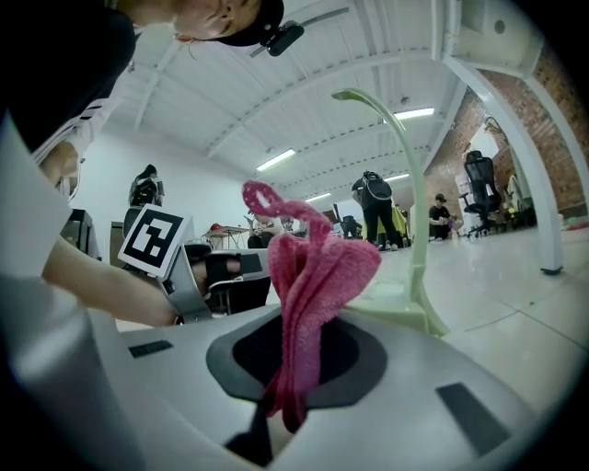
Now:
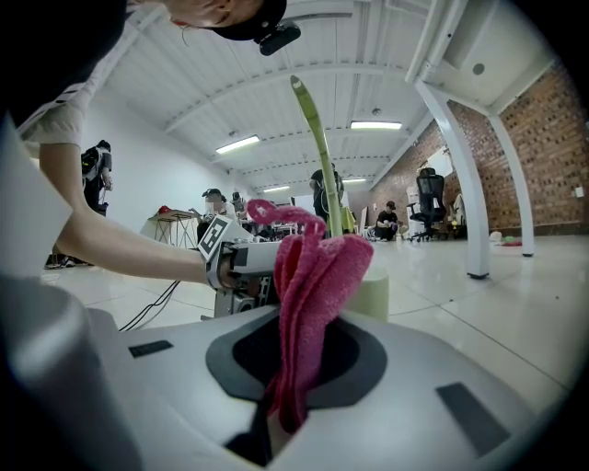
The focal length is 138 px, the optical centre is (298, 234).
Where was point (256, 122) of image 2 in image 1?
[289, 136]
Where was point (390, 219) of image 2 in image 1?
[443, 214]
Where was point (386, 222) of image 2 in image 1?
[440, 218]
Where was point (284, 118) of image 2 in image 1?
[315, 126]
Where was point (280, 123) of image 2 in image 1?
[312, 133]
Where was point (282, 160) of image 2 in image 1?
[320, 168]
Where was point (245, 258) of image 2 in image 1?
moved
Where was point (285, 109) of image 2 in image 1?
[314, 118]
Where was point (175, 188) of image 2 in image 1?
[223, 207]
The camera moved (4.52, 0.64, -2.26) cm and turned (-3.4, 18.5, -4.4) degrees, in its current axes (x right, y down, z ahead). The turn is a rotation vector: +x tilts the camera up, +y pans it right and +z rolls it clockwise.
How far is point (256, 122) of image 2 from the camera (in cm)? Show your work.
Same point in image 1: (289, 136)
Lens distortion: too large to triangulate
Depth by eye: about 263.7 cm
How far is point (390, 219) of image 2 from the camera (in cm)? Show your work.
Same point in image 1: (443, 214)
Lens distortion: too large to triangulate
Depth by eye: about 290.0 cm
